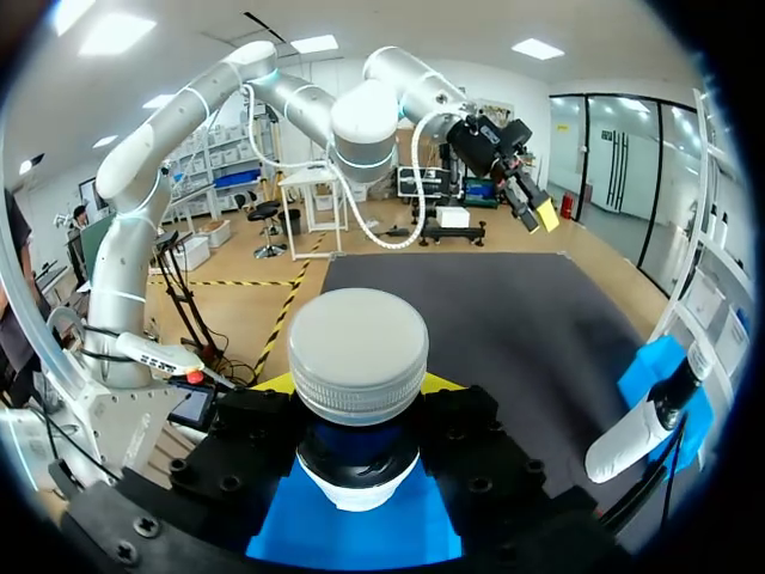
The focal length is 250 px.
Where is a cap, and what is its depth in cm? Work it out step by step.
Pixel: (356, 343)
Edge pixels: (289, 356), (426, 356)
Size in pixels = 426 - 289 = 137 px
True size: about 4.1 cm
Depth = focal length * true size / size in pixels = 250 * 4.1 / 137 = 7.5 cm
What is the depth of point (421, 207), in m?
0.37
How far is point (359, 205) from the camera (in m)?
3.49
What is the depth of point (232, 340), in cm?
135.6
